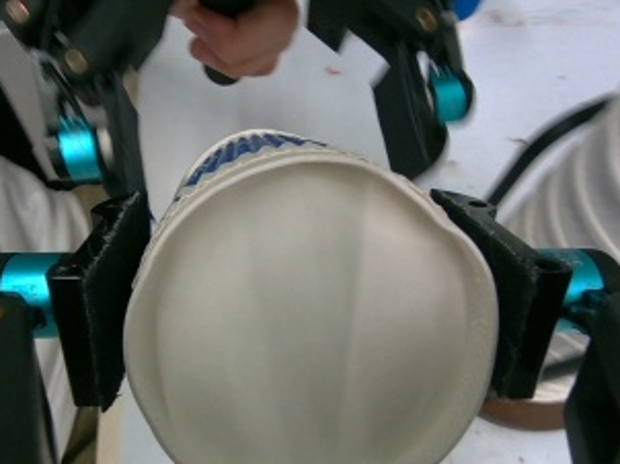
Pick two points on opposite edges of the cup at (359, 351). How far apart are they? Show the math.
Actual span ≈ 6.4 cm
Opposite edges: (141, 268), (482, 399)
Span in the image = sqrt((482 - 141)^2 + (399 - 268)^2) = 365 px
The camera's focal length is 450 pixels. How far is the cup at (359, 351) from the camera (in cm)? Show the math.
Depth = focal length * actual span / span in the image = 450 * 6.4 / 365 = 7.9 cm
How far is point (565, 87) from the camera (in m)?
0.311
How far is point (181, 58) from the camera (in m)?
0.352
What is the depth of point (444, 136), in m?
0.135
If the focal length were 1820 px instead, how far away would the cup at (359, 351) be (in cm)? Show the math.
Depth = focal length * actual span / span in the image = 1820 * 6.4 / 365 = 31.9 cm
